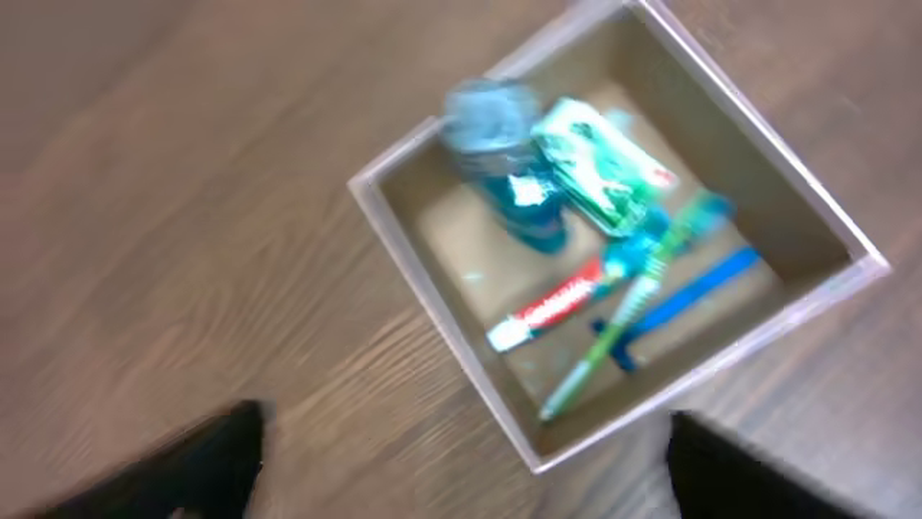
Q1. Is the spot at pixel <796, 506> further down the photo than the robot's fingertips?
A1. yes

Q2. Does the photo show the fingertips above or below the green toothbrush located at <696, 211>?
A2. below

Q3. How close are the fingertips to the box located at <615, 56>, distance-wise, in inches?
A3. around 11.4 inches

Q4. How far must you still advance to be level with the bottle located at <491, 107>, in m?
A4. around 0.113 metres

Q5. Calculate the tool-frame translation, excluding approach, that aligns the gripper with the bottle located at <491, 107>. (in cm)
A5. 1.2 centimetres right / 4.6 centimetres up

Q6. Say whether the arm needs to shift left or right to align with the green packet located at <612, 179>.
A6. right

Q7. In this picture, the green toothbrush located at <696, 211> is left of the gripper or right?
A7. right

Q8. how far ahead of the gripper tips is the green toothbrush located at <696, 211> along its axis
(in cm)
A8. around 21.8 centimetres

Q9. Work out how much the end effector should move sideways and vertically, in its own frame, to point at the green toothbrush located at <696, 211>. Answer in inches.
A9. 6.1 inches right / 1.3 inches down

